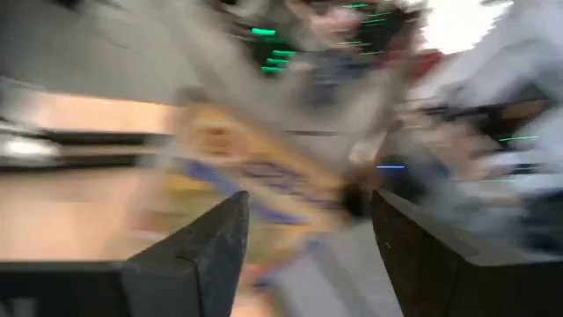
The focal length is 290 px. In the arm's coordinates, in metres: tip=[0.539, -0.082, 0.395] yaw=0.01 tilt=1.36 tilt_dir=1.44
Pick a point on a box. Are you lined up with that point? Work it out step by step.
Box: pixel (255, 184)
Spot straight below the gripper: below the picture
Error right in the picture ~ 0.039 m
Error up in the picture ~ 0.166 m
Picture right, in the arm's axes = (cos(yaw), sin(yaw)) = (cos(0.01), sin(0.01)) = (1.000, 0.010)
Picture up, in the arm's axes = (-sin(yaw), cos(yaw)) = (-0.010, 1.000)
Move = error right * picture right + error up * picture up = 0.039 * (1.000, 0.010) + 0.166 * (-0.010, 1.000) = (0.037, 0.166) m
Target = tip + move = (0.539, -0.082) + (0.037, 0.166) = (0.576, 0.084) m
Length of the move = sqrt(0.037**2 + 0.166**2) = 0.170 m
Lined up (within 0.02 m)? 0.170 >= 0.02, so no
